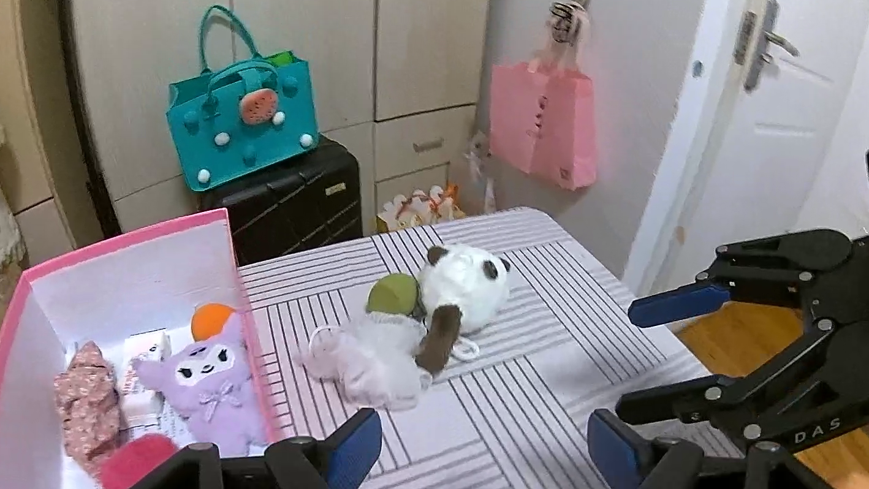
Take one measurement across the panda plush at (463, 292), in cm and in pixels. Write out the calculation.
True span: about 9.2 cm
Opposite edges: (462, 357), (464, 244)
Apparent span = sqrt((464 - 462)^2 + (357 - 244)^2) = 113 px
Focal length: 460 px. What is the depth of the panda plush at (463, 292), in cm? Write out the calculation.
Depth = focal length * true span / apparent span = 460 * 9.2 / 113 = 37.5 cm
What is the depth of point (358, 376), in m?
0.306
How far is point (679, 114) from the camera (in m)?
0.770
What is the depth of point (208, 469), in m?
0.073
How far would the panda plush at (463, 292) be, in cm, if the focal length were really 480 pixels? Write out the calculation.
Depth = focal length * true span / apparent span = 480 * 9.2 / 113 = 39.1 cm
